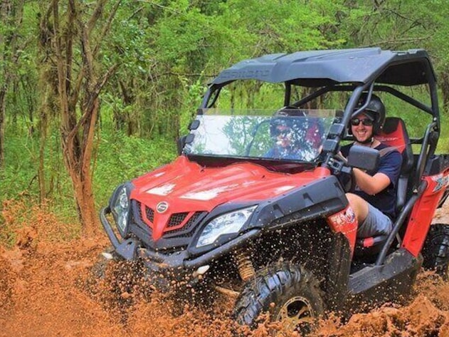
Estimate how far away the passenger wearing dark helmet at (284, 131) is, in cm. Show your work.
Opposite edges: (284, 108), (284, 158)
Physical size ≈ 34.4 cm
Size in pixels = 158 - 108 = 50 px
Focal length ≈ 600 px
Depth = focal length · physical size / size in pixels = 600 · 34.4 / 50 = 412.8 cm
